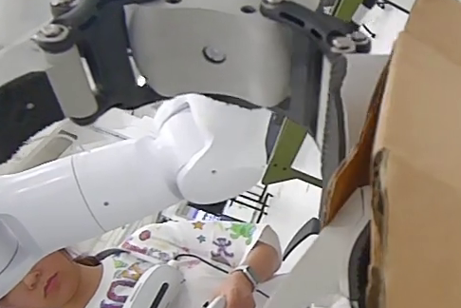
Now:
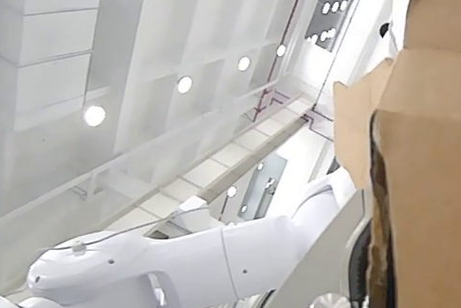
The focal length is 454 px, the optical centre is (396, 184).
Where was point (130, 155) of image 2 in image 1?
[14, 47]
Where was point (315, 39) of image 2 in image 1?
out of view
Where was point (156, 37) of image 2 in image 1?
out of view
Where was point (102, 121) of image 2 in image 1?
out of view
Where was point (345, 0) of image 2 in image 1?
out of view
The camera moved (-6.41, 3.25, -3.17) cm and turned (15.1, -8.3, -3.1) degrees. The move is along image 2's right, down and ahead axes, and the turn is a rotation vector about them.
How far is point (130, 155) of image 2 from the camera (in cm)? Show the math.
Same point in image 1: (14, 47)
Lens distortion: too large to triangulate
Depth ~ 587.8 cm
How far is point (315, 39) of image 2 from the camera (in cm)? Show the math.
Same point in image 1: out of view, so can't triangulate
Depth ~ 717.4 cm
